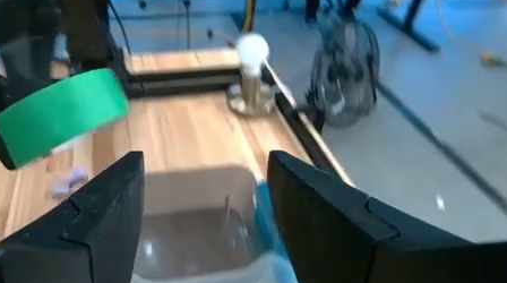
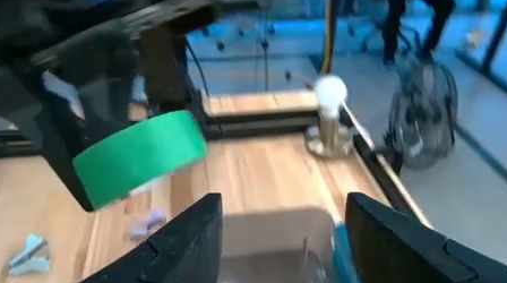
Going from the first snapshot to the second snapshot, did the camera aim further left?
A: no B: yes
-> B
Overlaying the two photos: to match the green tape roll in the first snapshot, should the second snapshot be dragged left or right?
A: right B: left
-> B
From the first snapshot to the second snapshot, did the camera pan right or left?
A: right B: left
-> B
